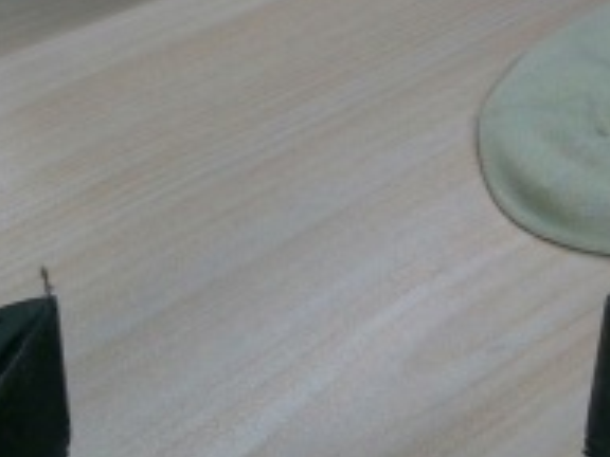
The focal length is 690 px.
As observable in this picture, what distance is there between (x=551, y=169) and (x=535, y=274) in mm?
36

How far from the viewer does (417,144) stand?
19.4cm

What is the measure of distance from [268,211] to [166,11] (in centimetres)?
8.7

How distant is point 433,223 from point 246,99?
6.5 cm

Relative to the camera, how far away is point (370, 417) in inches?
5.65

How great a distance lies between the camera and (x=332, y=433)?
0.461 feet

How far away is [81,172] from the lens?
0.18 metres

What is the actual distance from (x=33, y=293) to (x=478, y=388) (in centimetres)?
10.3

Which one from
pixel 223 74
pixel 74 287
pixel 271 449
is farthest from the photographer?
pixel 223 74

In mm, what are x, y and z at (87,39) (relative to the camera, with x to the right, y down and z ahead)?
(-67, -57, 213)

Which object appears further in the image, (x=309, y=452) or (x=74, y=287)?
(x=74, y=287)

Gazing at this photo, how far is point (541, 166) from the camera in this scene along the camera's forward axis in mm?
191

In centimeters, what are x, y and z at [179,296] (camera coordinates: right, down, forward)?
(-2.9, 1.6, 15.8)

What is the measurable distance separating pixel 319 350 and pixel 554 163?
88mm

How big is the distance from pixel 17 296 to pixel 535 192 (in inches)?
5.22

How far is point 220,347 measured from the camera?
15.1cm

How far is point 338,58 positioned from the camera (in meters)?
0.21

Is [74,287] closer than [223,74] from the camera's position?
Yes

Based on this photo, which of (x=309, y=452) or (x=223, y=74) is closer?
(x=309, y=452)

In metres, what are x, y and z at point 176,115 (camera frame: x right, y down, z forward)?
(-0.036, -0.031, 0.195)

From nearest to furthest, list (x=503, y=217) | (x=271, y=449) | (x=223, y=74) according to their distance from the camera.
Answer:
(x=271, y=449)
(x=503, y=217)
(x=223, y=74)

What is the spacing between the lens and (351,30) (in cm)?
22.3

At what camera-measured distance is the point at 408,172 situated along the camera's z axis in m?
0.19
